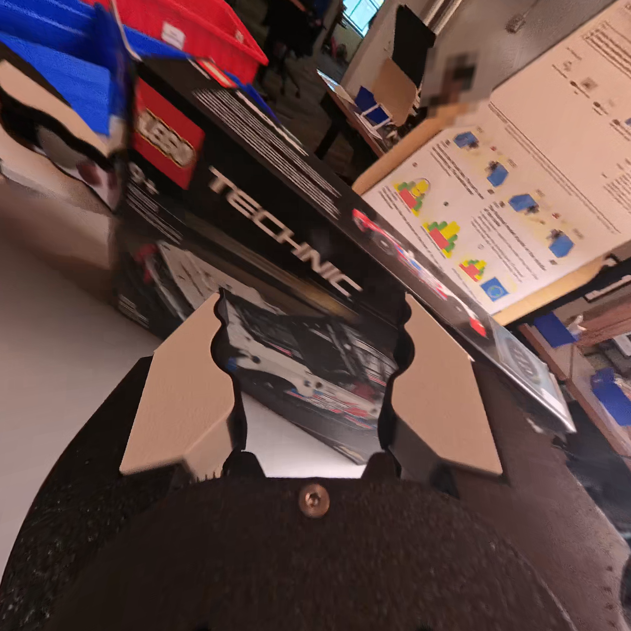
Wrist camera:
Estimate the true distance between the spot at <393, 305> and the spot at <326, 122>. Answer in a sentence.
distance from the spot at <393, 305> to the spot at <326, 122> is roughly 4603 mm
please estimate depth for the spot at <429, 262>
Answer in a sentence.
The image puts the spot at <429, 262> at a depth of 215 mm.
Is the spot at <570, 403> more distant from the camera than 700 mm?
Yep
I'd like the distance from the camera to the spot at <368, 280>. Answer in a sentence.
The depth of the spot at <368, 280> is 168 mm.
